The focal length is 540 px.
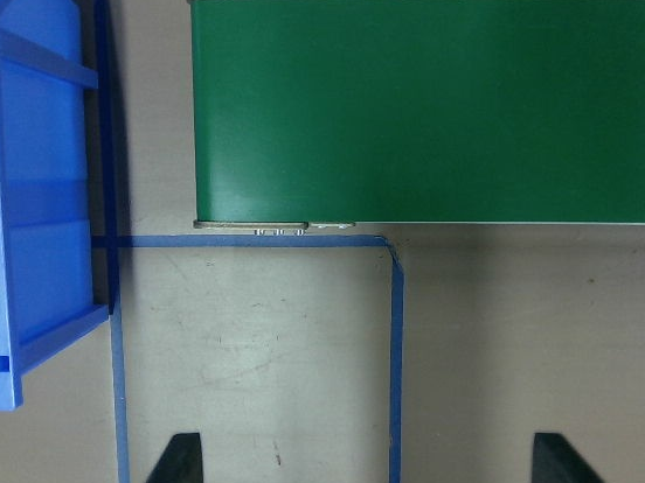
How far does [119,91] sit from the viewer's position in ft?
1.457

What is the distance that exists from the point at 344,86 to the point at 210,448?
1.077ft

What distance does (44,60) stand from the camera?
14.38 inches

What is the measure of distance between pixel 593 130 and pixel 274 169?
22.0 cm

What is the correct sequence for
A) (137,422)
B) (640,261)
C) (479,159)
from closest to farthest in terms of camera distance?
(479,159)
(640,261)
(137,422)

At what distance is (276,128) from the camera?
14.78 inches

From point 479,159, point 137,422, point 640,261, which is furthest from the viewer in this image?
point 137,422

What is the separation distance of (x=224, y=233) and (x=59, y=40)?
0.187 meters

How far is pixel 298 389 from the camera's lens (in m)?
0.468

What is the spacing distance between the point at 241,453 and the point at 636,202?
1.230 feet

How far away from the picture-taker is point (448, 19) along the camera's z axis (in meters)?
0.363

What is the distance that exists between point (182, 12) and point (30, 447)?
39.9 cm

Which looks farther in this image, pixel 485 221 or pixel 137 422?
pixel 137 422

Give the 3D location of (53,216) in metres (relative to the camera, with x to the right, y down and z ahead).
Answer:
(-0.195, -0.018, 0.395)

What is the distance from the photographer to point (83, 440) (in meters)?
0.481

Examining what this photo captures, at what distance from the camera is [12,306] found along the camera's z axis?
330 millimetres

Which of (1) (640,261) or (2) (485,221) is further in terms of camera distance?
(1) (640,261)

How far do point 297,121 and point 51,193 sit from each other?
18.5 cm

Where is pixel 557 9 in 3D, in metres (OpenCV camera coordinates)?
(0.157, -0.154, 0.360)

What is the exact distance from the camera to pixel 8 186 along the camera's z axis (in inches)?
13.31

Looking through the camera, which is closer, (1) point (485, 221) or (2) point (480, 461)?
(1) point (485, 221)

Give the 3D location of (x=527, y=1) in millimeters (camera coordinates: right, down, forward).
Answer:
(136, -160, 360)

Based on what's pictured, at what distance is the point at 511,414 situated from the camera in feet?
1.522
